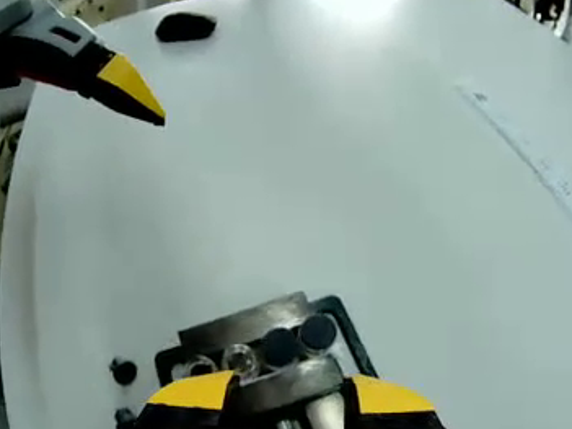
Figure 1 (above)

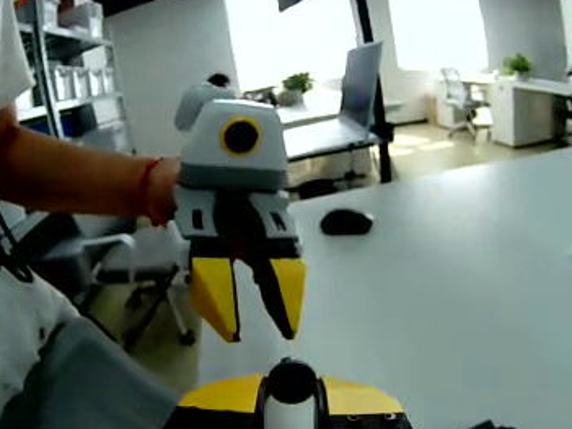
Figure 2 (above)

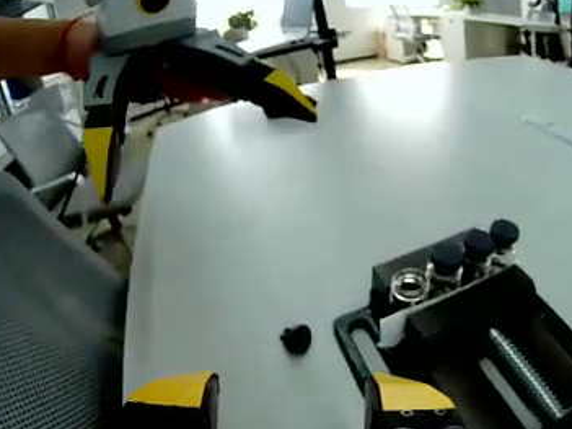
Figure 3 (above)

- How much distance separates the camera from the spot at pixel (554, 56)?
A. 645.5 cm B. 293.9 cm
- B
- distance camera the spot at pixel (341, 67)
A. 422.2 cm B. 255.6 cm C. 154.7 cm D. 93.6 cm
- A
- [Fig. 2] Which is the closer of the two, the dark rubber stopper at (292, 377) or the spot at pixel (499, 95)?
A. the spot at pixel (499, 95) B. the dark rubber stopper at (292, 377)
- B
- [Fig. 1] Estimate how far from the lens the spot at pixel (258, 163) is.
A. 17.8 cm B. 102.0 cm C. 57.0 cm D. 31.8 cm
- D
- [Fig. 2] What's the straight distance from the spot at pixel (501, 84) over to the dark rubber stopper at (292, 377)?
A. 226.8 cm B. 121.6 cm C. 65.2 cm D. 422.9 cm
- D
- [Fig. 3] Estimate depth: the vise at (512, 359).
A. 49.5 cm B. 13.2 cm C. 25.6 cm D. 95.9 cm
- B
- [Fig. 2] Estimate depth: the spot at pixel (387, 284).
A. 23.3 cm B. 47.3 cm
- B
